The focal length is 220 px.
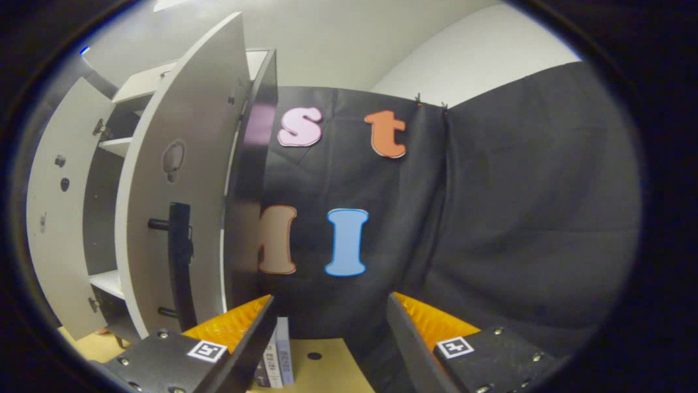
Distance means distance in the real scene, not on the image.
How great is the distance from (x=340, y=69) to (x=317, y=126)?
1461 millimetres

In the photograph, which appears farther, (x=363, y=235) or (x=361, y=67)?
(x=361, y=67)

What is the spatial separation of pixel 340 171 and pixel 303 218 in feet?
0.871

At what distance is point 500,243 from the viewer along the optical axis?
0.590 meters

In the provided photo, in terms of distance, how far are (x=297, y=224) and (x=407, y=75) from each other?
64.56 inches

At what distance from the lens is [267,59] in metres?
0.401

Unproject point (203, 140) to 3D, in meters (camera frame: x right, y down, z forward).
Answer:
(-0.222, -0.105, 0.258)

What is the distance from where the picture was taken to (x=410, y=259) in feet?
2.824

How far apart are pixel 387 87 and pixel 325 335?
7.322 ft

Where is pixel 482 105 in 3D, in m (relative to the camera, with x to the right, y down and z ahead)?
(0.641, -0.497, 0.757)

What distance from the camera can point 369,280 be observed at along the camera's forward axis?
0.825m

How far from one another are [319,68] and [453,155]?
172.2 centimetres

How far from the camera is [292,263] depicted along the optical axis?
789 mm

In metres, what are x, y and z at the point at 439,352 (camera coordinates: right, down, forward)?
(0.042, 0.074, 0.059)

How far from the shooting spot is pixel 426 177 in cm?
88.4

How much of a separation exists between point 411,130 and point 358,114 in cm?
27.0

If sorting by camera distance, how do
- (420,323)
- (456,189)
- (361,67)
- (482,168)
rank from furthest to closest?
(361,67) → (456,189) → (482,168) → (420,323)

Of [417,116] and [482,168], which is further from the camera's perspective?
[417,116]

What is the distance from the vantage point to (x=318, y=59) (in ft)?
5.305

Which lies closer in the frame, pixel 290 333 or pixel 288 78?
pixel 290 333

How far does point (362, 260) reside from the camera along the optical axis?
2.748ft

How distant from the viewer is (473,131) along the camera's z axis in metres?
0.801

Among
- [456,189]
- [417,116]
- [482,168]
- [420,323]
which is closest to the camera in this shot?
[420,323]
